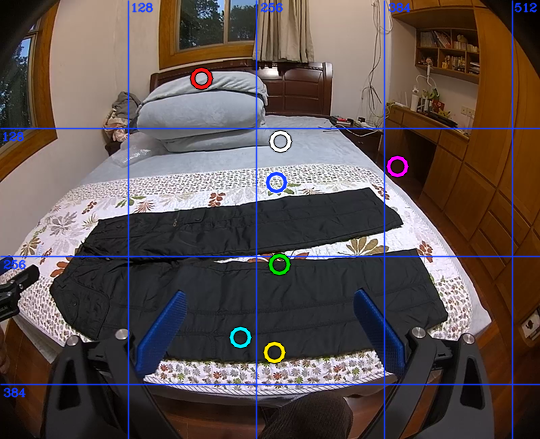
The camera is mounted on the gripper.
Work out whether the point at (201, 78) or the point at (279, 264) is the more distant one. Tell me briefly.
The point at (201, 78), by depth.

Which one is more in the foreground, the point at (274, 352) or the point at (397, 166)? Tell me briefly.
The point at (274, 352).

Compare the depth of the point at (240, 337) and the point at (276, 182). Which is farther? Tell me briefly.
It's the point at (276, 182).

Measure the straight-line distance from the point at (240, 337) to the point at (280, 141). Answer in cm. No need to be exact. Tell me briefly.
That's roughly 107 cm.

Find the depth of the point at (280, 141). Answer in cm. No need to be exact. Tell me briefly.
About 113 cm.

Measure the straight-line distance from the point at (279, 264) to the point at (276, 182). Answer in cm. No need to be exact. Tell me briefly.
39 cm or so.

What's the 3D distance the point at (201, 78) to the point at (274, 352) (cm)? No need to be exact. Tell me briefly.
That's roughly 127 cm.

